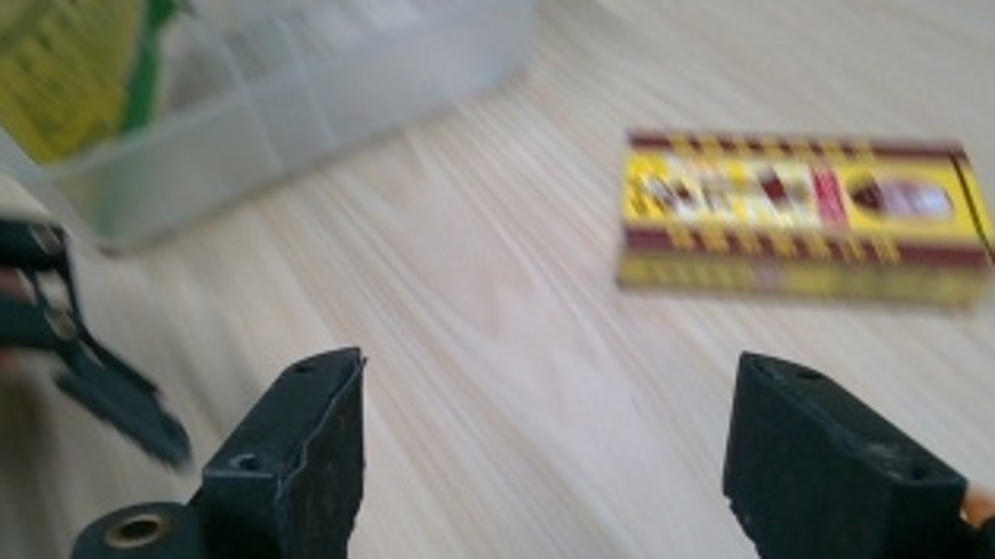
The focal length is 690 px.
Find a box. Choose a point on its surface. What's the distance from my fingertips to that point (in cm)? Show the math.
Where the fingertips would meet: at (533, 387), depth ~ 11.2 cm
Box: at (816, 216), depth ~ 23.2 cm
Ahead = object depth - fingertip depth = 23.2 - 11.2 = 12.0 cm
Right of the fingertips ~ 10.6 cm
Down from the fingertips ~ -5.1 cm
Distance = sqrt(ahead**2 + right**2 + down**2) = sqrt(12.0**2 + 10.6**2 + (-5.1)**2) = 16.8 cm
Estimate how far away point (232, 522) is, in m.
0.066
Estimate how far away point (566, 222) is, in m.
0.271
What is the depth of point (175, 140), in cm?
24.6
